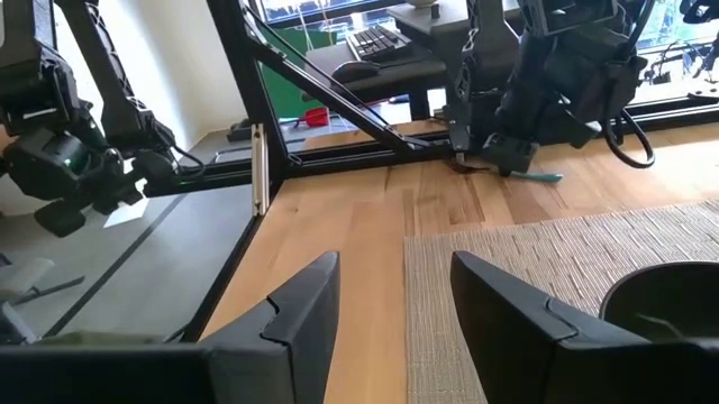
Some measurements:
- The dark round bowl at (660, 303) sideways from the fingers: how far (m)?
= 0.196 right
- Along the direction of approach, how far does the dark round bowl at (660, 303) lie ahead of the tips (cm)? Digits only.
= 11.7
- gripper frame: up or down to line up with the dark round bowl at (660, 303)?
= down
